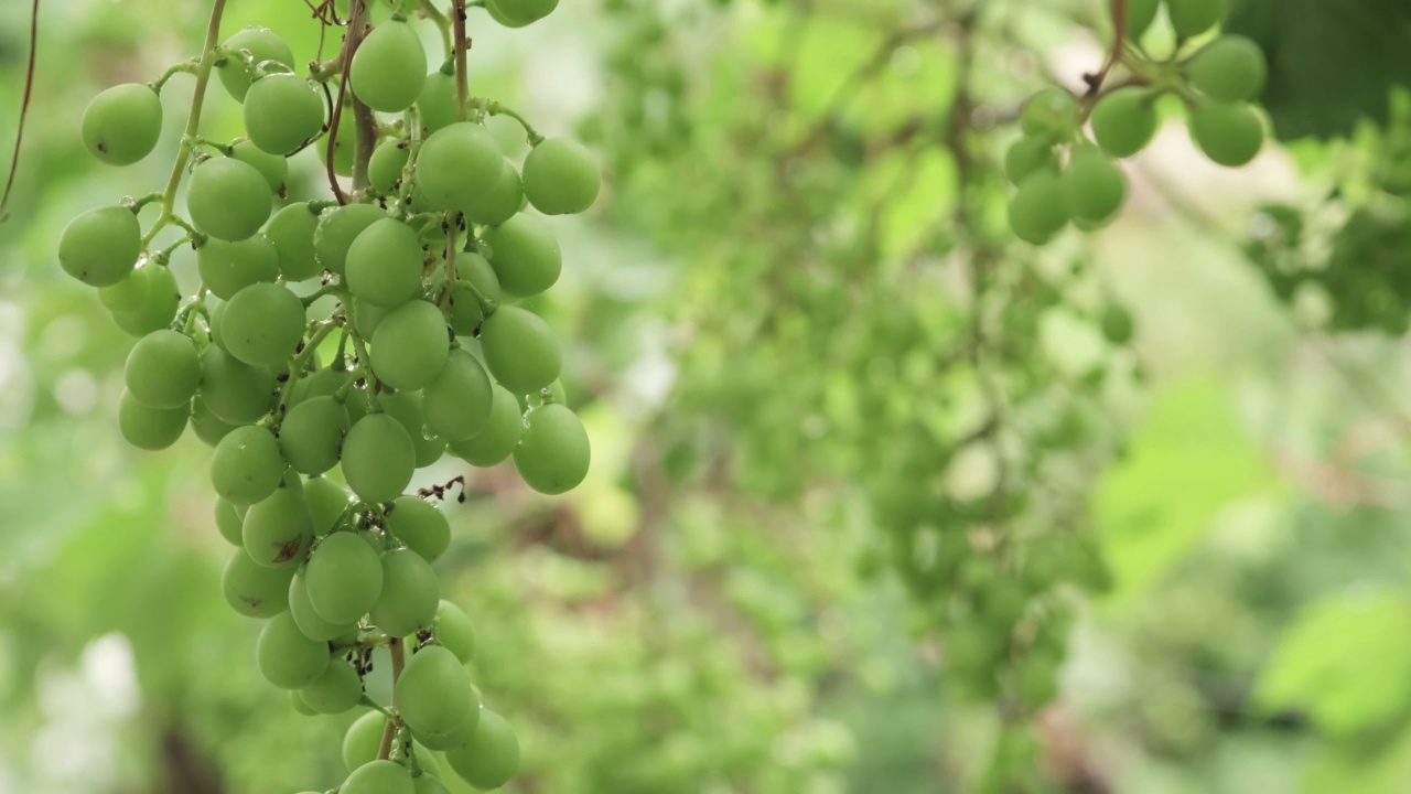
Question: Distance of the blemished grape located at (x=388, y=68) from the lens, in inches?
Answer: The depth is 12.9 in.

Question: What does the blemished grape located at (x=388, y=68) measure across, in inches?
Answer: Somewhere near 0.5 in.

Question: depth from camera for the green grape located at (x=406, y=593)
Answer in inches.
Answer: Roughly 13.1 in from the viewpoint.

Question: Looking at this picture, how long is the green grape located at (x=406, y=593), in inches?
Answer: About 0.6 in.

Question: Grasp planning: width of the grape located at (x=378, y=458), in inches?
Answer: Around 0.5 in, I'd say.

